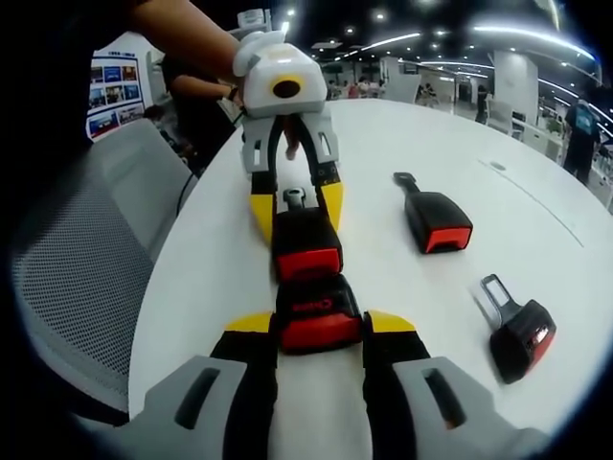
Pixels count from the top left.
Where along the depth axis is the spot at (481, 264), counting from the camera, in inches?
~5.3 inches
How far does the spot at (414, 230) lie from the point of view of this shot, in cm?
~18.1 centimetres
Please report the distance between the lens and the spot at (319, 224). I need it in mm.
~168 millimetres
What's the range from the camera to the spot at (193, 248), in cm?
~21.0 centimetres
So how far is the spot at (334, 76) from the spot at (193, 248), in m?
~6.551 metres
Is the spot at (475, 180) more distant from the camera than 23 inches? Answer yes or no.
No
